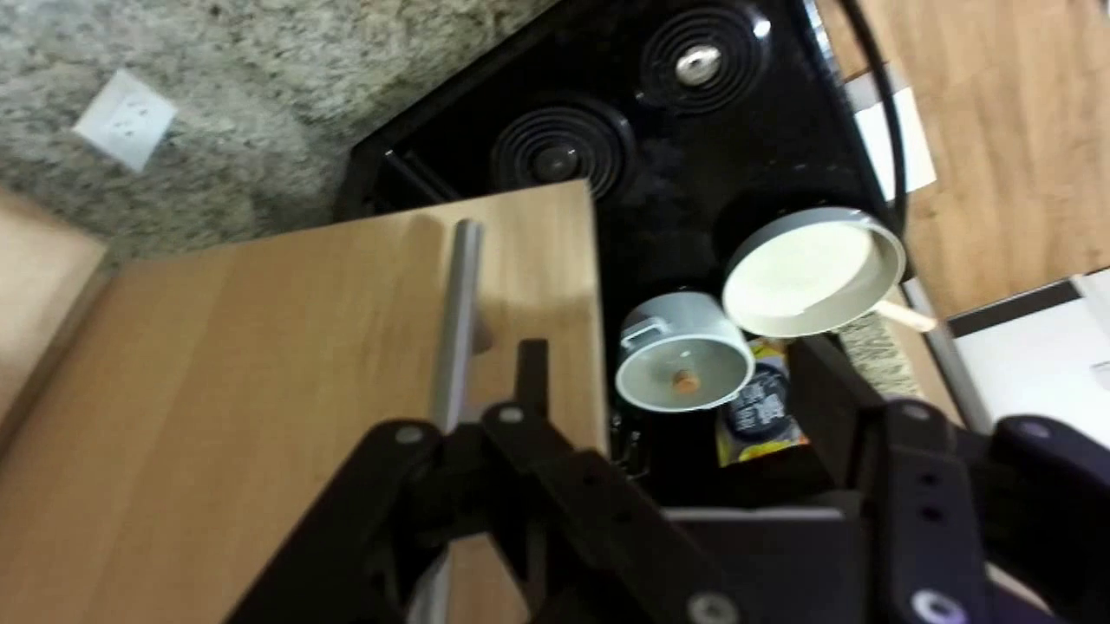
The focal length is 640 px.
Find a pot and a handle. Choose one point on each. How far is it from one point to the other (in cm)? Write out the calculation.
Pot: pixel (688, 362), depth ~ 119.5 cm
Handle: pixel (653, 323), depth ~ 114.1 cm
Gap in the image plane ~ 10.4 cm
Depth gap = 119.5 - 114.1 = 5.4 cm
Straight-line distance = sqrt(gap in the image plane**2 + depth gap**2) = sqrt(10.4**2 + 5.4**2) = 11.7 cm
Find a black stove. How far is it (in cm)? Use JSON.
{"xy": [664, 98], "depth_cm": 87.5}
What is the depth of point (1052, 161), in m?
2.075
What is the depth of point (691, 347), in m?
1.187
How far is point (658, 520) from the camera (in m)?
0.086
